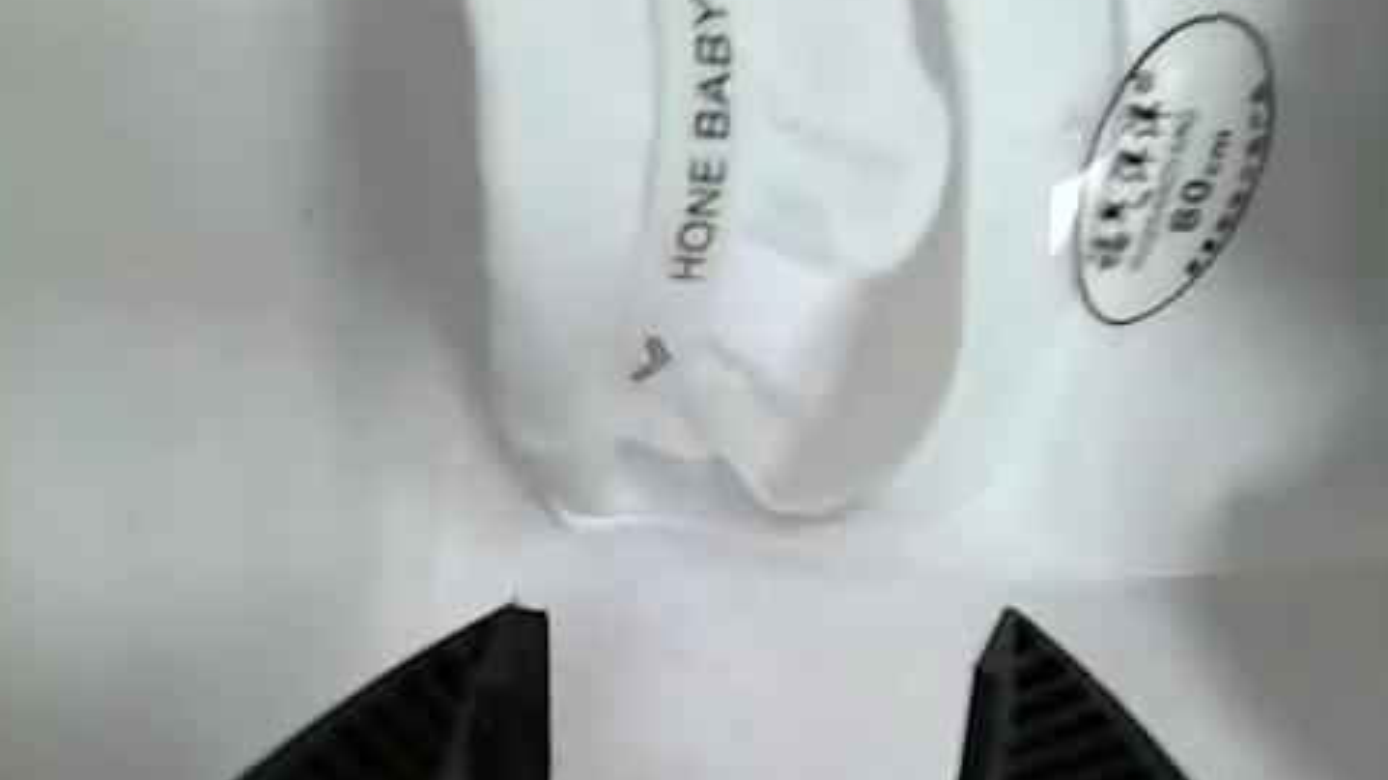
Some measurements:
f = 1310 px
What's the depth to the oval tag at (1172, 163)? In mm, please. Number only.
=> 153
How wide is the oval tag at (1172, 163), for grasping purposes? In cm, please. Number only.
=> 2
